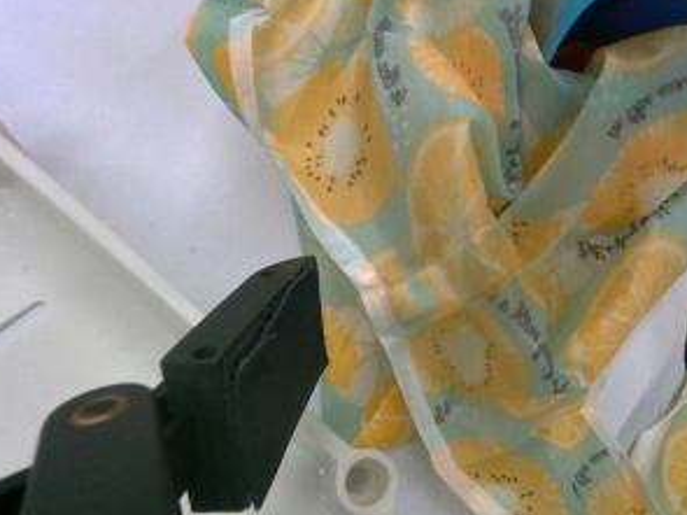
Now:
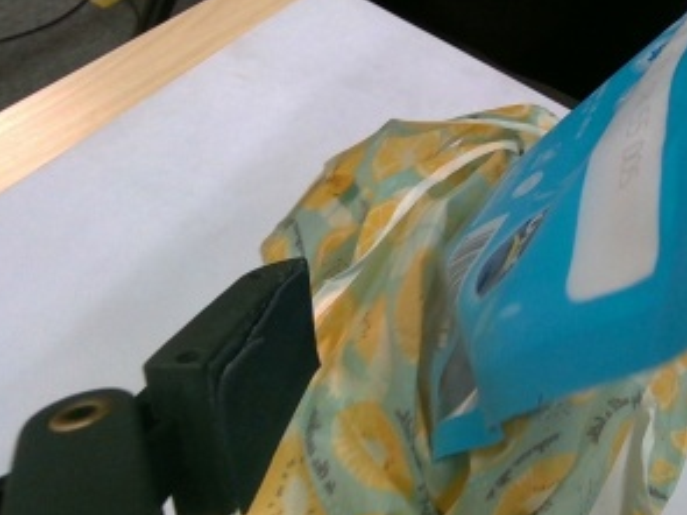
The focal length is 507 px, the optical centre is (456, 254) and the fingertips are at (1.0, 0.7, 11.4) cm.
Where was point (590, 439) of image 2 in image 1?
out of view
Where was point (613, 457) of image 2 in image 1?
out of view
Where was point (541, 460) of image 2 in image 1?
out of view
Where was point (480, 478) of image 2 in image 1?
[615, 85]
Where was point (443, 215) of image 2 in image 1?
out of view
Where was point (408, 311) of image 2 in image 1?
out of view
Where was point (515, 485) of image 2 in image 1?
[647, 135]
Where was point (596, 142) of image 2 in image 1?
out of view
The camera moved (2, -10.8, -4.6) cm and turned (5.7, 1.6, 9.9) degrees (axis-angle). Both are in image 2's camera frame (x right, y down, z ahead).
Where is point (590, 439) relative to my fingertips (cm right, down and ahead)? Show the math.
In image 1: out of view, so can't triangulate
Estimated depth: about 21.9 cm
Right of the camera = (x - centre x) * depth / focal length = (590 - 456) * 21.9 / 507 = 5.8 cm
Down from the camera = (y - centre y) * depth / focal length = (439 - 254) * 21.9 / 507 = 8.0 cm
From the fingertips = (right, down, depth) - fingertips = (5.8, 8.0, 21.9) - (1.0, 0.7, 11.4) = (4.8, 7.3, 10.5) cm
Between the fingers? no
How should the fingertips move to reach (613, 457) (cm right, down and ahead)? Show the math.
In image 1: out of view, so can't triangulate
Estimated depth: about 22.0 cm
Right of the camera = (x - centre x) * depth / focal length = (613 - 456) * 22.0 / 507 = 6.8 cm
Down from the camera = (y - centre y) * depth / focal length = (457 - 254) * 22.0 / 507 = 8.8 cm
From the fingertips = (right, down, depth) - fingertips = (6.8, 8.8, 22.0) - (1.0, 0.7, 11.4) = (5.8, 8.1, 10.6) cm
Between the fingers? no
